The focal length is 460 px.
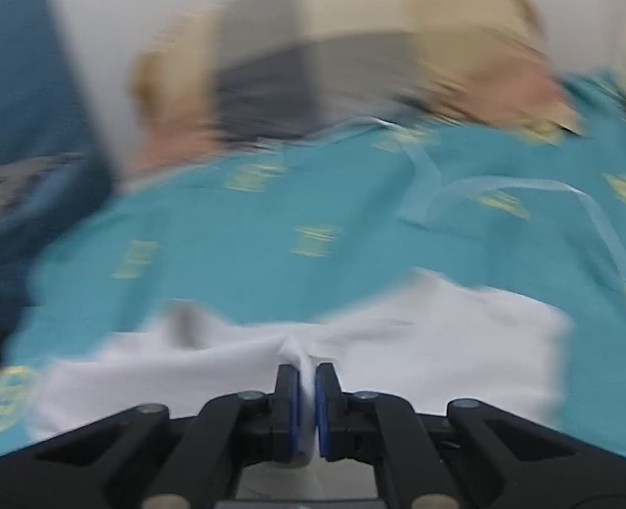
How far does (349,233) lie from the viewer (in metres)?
0.422

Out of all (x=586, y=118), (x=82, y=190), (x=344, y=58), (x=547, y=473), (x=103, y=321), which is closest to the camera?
(x=547, y=473)

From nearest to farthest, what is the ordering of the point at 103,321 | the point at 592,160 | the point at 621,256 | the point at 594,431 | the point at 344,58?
the point at 594,431, the point at 621,256, the point at 103,321, the point at 592,160, the point at 344,58

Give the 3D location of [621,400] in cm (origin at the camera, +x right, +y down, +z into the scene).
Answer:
(18.9, 8.7, 22.5)

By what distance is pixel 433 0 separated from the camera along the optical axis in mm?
710

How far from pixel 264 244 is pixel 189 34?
0.561 meters

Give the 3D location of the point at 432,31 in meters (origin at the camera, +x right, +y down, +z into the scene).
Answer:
(0.200, -0.371, 0.687)

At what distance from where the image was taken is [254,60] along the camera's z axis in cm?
71.2

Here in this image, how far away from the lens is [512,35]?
68.1cm

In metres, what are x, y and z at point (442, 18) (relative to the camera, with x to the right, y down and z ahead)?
(0.223, -0.404, 0.694)

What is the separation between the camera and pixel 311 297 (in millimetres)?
361

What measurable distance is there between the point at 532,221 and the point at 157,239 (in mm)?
395

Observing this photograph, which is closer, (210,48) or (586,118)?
(586,118)

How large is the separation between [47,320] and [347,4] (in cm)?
67.5

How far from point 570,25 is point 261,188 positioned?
89.5cm

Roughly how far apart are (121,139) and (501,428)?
3.776ft

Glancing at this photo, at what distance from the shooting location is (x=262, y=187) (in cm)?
55.7

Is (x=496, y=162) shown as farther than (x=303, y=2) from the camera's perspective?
No

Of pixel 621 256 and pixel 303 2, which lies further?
pixel 303 2

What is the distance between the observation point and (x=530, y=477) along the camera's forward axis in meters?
0.061

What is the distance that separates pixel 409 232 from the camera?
0.411m

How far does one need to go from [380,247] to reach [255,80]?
0.436 metres

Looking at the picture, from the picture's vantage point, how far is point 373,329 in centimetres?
27.8
